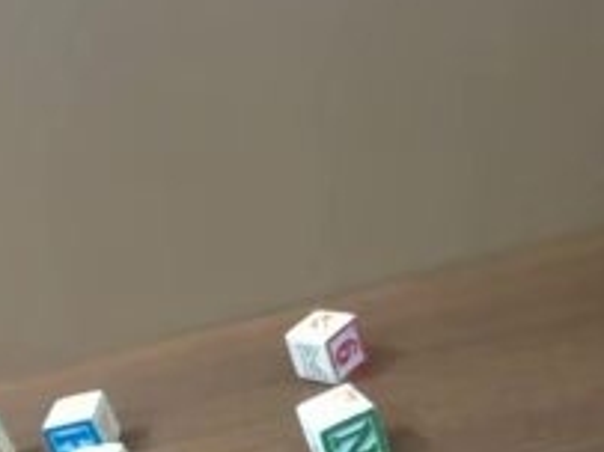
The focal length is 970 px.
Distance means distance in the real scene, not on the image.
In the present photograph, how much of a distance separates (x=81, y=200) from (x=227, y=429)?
0.197 m

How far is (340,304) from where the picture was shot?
0.628 m

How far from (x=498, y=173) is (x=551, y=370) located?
0.172 m

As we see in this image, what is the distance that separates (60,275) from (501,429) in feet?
1.087

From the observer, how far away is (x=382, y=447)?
45.3 centimetres

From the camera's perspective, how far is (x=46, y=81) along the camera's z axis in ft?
1.978

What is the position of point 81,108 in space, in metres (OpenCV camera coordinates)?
(-0.137, -0.072, 0.609)

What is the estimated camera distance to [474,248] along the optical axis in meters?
0.635

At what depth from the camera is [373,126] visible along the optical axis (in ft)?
1.997

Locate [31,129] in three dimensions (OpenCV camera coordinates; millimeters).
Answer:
(-171, -60, 614)

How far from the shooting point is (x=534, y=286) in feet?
1.888

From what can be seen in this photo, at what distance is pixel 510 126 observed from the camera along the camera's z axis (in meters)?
0.607

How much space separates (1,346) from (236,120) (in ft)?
0.768

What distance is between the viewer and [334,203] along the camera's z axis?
62.7cm

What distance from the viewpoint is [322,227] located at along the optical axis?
0.632m

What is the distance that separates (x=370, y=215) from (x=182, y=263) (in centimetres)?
12.8

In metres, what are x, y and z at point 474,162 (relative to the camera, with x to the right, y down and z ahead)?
(0.109, -0.039, 0.615)

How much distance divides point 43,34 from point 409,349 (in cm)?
29.0
